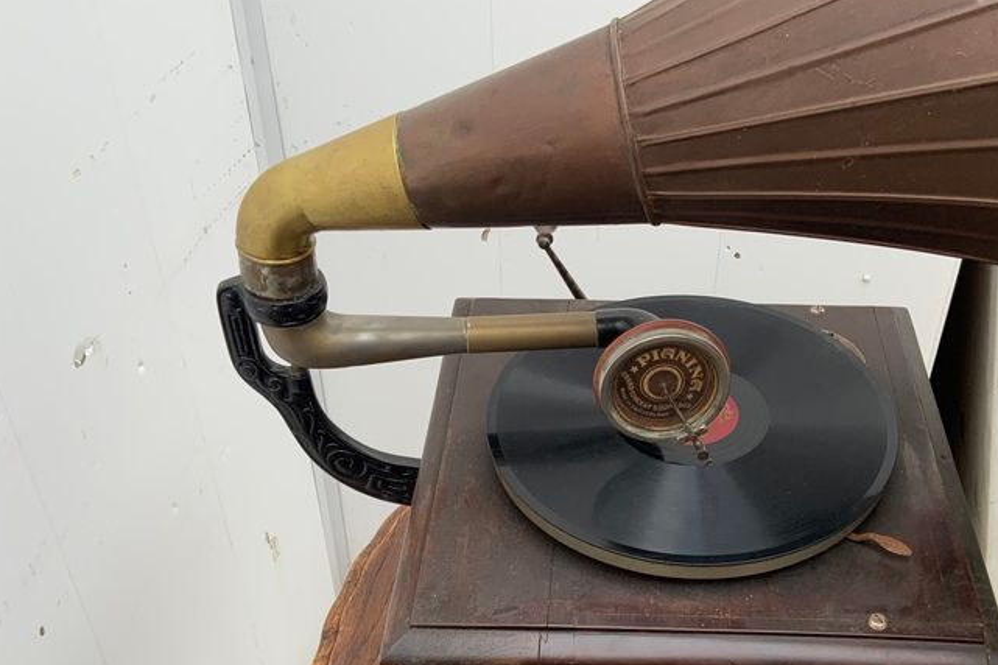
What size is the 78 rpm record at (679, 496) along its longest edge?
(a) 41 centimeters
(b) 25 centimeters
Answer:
b
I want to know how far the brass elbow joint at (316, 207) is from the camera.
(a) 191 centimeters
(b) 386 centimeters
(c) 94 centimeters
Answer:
c
